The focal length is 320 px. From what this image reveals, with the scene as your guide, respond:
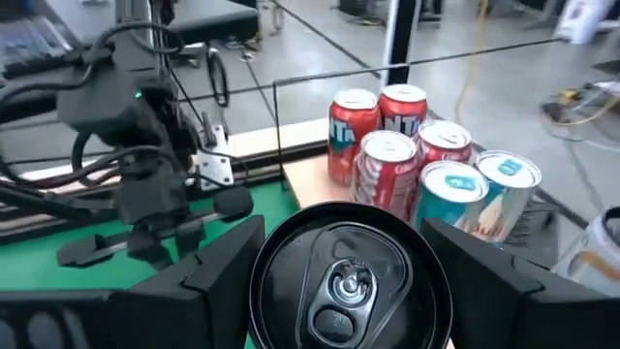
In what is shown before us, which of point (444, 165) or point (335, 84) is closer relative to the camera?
point (444, 165)

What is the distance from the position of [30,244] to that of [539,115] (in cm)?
308.0

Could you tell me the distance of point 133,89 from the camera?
266 mm

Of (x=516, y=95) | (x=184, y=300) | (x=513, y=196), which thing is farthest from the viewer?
(x=516, y=95)

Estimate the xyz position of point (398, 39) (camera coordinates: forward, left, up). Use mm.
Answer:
(1060, -286, 462)

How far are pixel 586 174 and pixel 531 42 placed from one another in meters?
2.703

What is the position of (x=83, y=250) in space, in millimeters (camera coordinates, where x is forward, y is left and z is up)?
(288, 214, -69)

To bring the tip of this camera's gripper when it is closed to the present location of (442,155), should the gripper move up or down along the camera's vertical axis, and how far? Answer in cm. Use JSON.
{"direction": "up", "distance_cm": 4.0}

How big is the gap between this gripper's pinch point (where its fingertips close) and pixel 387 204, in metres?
0.232

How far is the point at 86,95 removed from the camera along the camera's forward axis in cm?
25.5

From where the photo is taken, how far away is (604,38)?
4038 mm

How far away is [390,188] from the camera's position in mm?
317

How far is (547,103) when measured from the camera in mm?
2644

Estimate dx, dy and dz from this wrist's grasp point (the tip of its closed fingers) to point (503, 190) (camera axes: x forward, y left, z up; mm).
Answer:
(160, -152, 6)

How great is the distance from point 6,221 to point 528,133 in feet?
9.086

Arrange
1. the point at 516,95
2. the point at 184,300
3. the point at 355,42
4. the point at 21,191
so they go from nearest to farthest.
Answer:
the point at 184,300
the point at 21,191
the point at 516,95
the point at 355,42

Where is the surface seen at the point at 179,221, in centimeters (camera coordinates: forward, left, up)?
(32.1, 13.8, -4.7)

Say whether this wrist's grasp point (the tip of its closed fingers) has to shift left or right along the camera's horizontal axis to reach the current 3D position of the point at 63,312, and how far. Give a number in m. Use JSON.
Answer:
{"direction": "left", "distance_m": 0.038}

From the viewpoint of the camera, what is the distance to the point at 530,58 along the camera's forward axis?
3.477 meters

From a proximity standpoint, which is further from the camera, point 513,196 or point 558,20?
point 558,20

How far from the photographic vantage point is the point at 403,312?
8.5cm

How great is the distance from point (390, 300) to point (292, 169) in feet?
1.346

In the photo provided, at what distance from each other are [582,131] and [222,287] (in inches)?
120.36

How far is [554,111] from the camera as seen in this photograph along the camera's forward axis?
8.209 feet

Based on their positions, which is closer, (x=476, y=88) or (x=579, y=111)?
(x=579, y=111)

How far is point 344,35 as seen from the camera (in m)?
3.832

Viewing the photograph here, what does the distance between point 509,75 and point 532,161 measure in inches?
59.73
